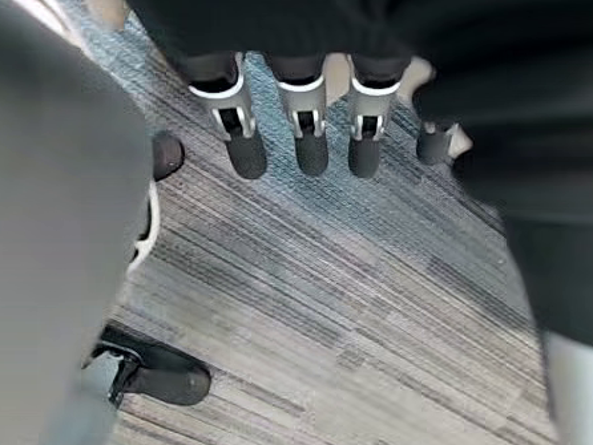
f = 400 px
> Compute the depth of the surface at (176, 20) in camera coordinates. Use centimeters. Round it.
Somewhere near 9 cm.
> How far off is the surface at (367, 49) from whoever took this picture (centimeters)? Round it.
I'd estimate 9 cm.
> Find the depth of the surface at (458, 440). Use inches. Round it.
28 in, roughly.
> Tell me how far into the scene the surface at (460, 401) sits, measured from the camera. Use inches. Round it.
Estimated at 27 in.
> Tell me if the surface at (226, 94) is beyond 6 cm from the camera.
yes
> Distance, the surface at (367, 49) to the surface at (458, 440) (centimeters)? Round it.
81 cm
